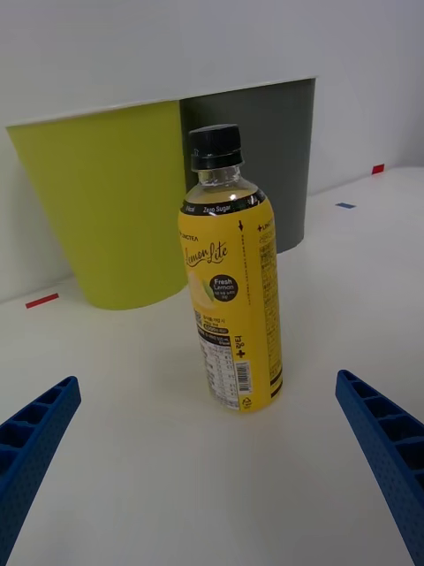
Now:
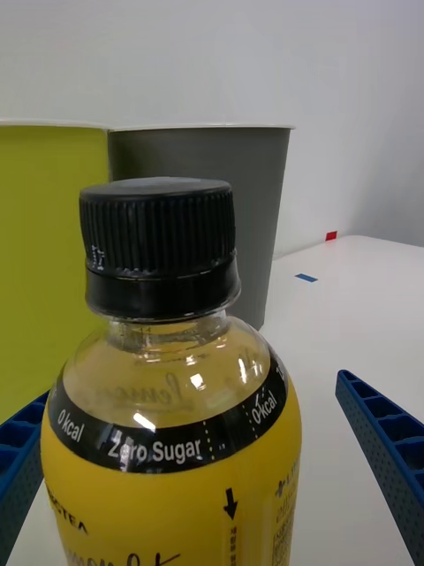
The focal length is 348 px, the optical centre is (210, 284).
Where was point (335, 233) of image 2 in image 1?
[382, 166]
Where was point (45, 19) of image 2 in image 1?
[126, 17]
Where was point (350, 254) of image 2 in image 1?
[393, 183]
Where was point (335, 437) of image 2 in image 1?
[343, 301]
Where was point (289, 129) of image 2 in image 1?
[314, 78]
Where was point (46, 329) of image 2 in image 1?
[151, 234]
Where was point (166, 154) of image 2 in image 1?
[219, 111]
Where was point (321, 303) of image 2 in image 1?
[354, 224]
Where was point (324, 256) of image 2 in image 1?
[368, 188]
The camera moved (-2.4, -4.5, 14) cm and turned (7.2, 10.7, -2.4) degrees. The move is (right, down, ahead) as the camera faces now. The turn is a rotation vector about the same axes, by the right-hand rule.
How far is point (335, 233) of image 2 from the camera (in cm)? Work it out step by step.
In image 1: (382, 166)
Lens distortion: small
Corrected for the turn = (382, 166) rotated by (-7.2, -10.7, 2.4) degrees = (307, 225)
Disparity in x = 307 - 335 = -28 px
Pixels from centre = 307 - 210 = 97 px
Depth = (focal length × move right - pixels from centre × move ahead) / disparity = (348 × (-2.4) - 97 × 14) / (-28) = (-835.2 - 1358) / (-28) = -2193.2 / (-28) = 78.3 cm
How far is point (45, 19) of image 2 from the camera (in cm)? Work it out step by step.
In image 1: (126, 17)
Lens distortion: small
Corrected for the turn = (126, 17) rotated by (-7.2, -10.7, 2.4) degrees = (74, 63)
Disparity in y = 63 - 19 = 44 px
Pixels from centre = 63 - 284 = -221 px
Depth = (focal length × move down - pixels from centre × move ahead) / disparity = (348 × (-4.5) - (-221) × 14) / 44 = (-1566 - (-3094)) / 44 = 1528 / 44 = 34.7 cm
